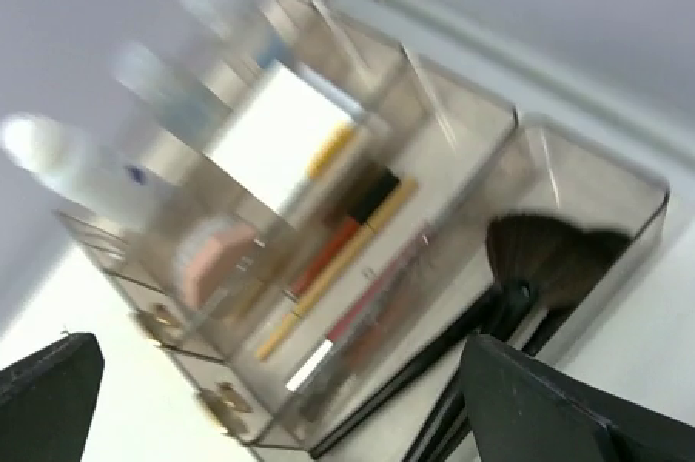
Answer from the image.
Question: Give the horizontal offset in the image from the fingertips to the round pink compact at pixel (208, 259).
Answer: left 0.042 meters

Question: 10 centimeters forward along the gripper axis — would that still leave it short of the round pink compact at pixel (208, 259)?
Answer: yep

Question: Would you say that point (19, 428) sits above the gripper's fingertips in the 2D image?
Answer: nope

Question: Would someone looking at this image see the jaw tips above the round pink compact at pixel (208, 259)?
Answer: nope

